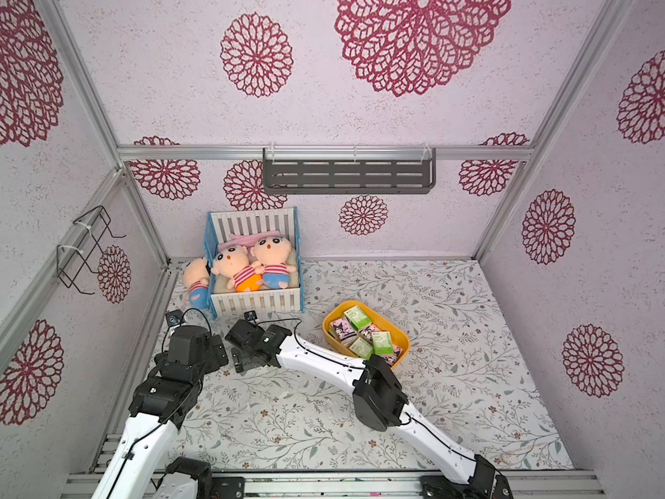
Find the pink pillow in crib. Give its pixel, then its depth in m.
(247, 241), 1.153 m
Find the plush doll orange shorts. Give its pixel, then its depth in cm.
(245, 274), 104.7 cm
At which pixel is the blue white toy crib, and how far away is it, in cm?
(221, 223), 111.3 cm
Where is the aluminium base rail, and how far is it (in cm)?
(270, 495), 77.0 cm
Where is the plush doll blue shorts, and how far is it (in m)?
(271, 254), 1.050 m
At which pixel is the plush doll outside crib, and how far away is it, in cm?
(195, 276), 108.3 cm
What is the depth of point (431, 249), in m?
1.273
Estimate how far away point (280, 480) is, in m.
0.785
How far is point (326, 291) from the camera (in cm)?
115.0
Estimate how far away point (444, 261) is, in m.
1.243
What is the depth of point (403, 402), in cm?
64.9
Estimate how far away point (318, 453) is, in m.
0.815
